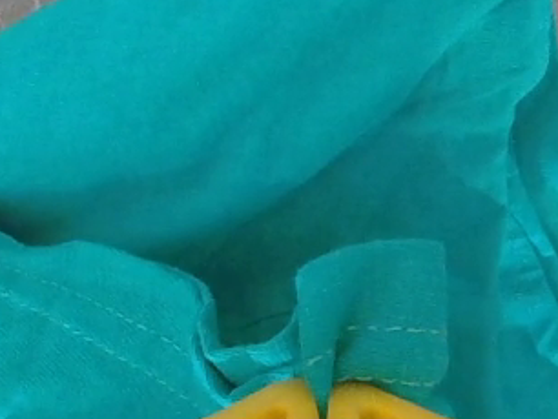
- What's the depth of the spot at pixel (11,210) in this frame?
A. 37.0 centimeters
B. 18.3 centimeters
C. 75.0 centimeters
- B
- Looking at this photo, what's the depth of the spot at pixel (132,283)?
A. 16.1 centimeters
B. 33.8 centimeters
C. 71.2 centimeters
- A
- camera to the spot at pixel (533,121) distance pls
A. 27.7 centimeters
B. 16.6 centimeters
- B
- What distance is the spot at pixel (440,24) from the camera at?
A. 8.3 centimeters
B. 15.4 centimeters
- B
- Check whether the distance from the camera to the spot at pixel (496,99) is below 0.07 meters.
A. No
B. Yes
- A
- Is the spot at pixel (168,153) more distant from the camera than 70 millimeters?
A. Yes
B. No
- A
